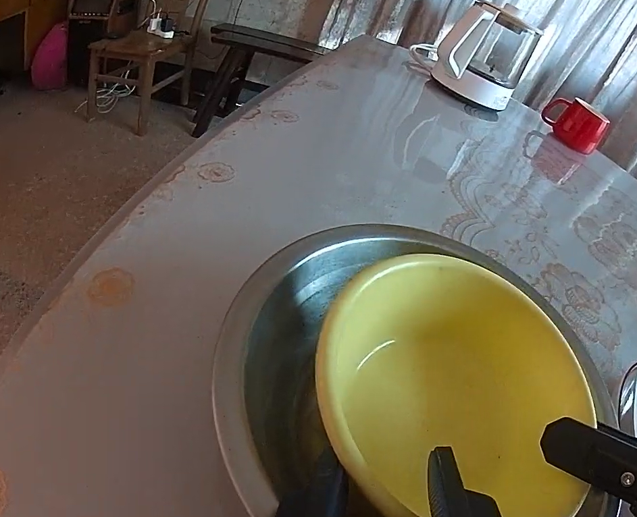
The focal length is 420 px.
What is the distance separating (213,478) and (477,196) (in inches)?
12.67

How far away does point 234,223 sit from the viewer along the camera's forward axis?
24.7cm

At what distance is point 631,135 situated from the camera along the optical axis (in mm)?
1349

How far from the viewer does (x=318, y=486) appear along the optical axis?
8.8 cm

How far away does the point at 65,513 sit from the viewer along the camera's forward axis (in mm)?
116

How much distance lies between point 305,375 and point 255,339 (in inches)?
0.91

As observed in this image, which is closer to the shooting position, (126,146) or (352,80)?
(352,80)

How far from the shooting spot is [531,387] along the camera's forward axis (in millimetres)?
151

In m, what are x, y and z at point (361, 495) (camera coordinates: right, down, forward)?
(0.010, 0.061, 0.095)

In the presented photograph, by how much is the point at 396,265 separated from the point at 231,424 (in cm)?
8.0

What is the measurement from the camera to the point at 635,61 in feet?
3.977

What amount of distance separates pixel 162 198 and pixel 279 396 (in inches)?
6.75

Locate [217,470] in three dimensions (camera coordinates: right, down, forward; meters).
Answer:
(-0.042, 0.080, 0.145)

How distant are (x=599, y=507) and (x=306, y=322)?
0.134m

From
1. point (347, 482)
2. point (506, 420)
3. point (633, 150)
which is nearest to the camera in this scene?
point (347, 482)

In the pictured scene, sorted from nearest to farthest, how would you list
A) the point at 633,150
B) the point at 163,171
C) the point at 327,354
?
1. the point at 327,354
2. the point at 163,171
3. the point at 633,150

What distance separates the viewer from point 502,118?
0.587 metres

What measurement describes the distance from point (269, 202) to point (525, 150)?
40.9 cm

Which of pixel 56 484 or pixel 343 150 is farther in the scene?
pixel 343 150

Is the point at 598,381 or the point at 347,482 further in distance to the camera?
the point at 598,381

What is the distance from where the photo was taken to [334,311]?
0.421 ft

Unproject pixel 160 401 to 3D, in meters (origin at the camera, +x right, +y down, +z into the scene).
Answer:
(-0.069, 0.056, 0.160)

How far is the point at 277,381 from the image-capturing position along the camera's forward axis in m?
0.132
